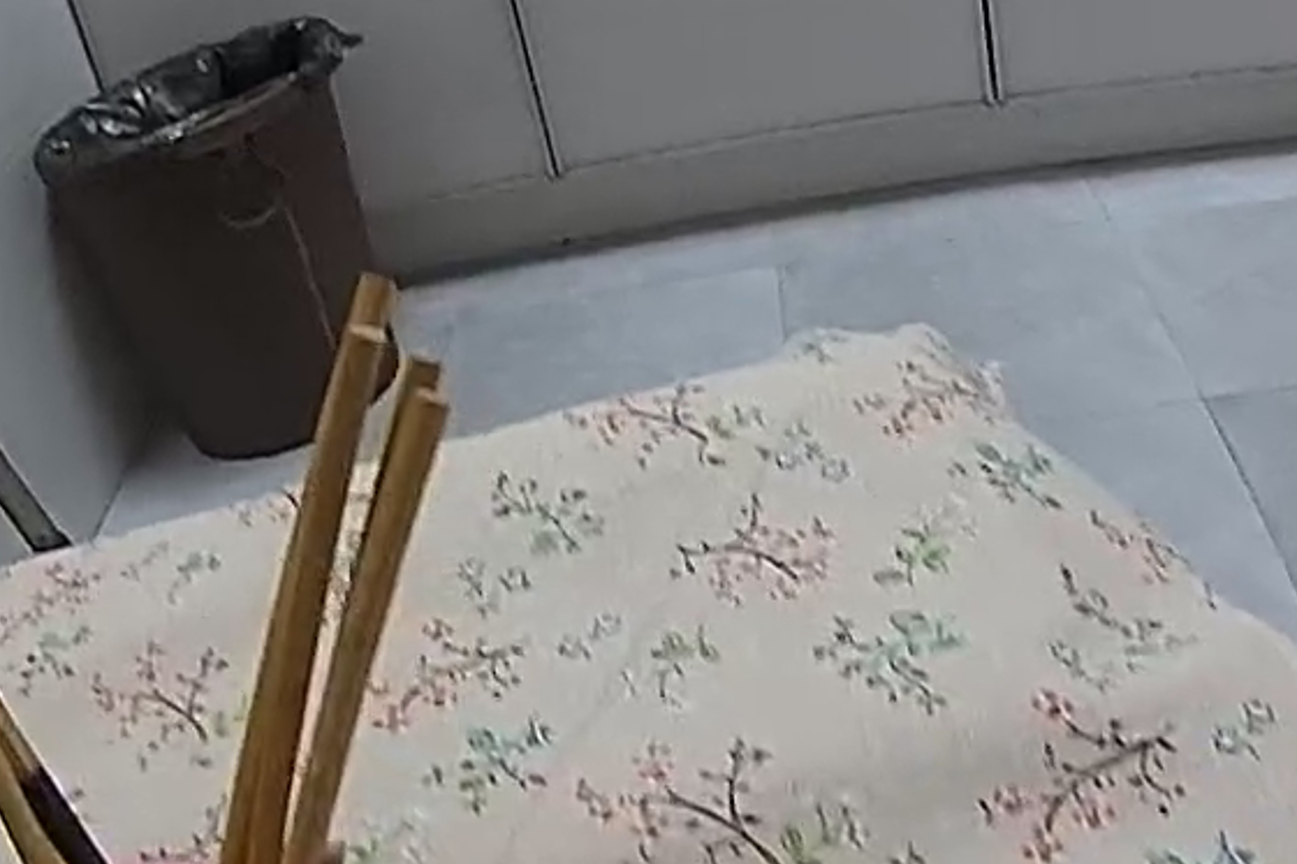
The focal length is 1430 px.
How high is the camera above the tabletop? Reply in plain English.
The camera is 32.3 cm above the tabletop.

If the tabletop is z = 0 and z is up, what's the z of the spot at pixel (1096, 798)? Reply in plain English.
Relative to the tabletop, the height of the spot at pixel (1096, 798) is 0.0 cm.

